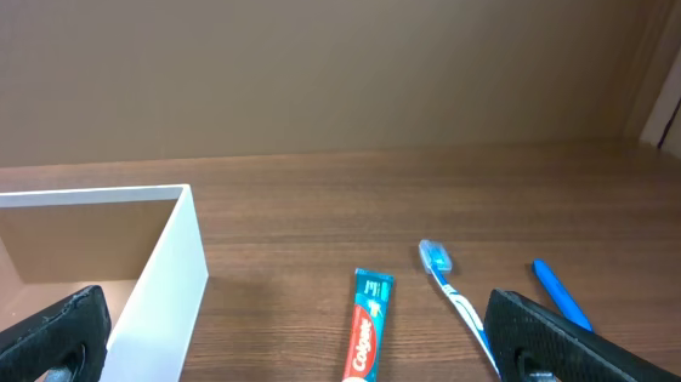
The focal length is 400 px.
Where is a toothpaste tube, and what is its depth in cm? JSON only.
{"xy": [374, 283], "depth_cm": 34.8}
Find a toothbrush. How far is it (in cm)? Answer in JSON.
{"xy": [436, 260], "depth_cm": 37.2}
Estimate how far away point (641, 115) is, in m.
0.618
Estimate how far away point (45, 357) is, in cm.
7.1
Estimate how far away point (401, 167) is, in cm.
57.2
